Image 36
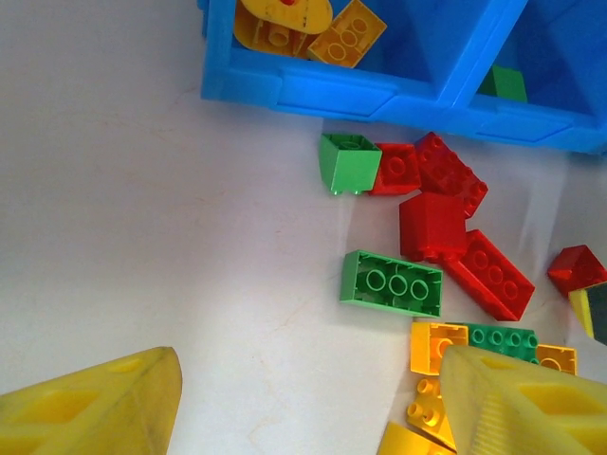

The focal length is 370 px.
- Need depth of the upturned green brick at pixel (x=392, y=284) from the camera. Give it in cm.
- Roughly 24.3 cm.
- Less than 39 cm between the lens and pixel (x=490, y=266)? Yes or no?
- yes
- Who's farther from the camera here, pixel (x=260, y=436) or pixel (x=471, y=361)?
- My answer is pixel (x=260, y=436).
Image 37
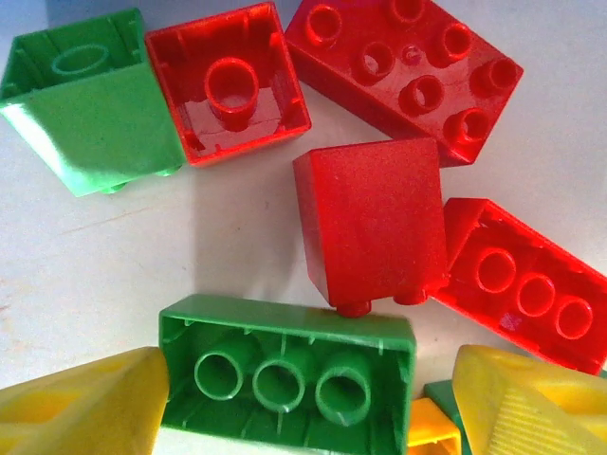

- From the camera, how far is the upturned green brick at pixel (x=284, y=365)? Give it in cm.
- I'd estimate 9.6 cm.
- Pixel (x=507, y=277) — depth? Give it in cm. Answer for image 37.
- Roughly 10.8 cm.
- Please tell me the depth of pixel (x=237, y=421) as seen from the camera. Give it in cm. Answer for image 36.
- Close to 20.5 cm.
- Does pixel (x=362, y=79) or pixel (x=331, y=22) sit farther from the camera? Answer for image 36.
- Pixel (x=331, y=22) is further away.
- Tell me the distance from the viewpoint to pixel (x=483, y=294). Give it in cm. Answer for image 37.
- The camera is 10.8 cm from pixel (x=483, y=294).
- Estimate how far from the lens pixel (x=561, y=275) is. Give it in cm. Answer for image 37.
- 11.1 cm, roughly.
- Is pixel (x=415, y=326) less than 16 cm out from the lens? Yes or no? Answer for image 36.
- no
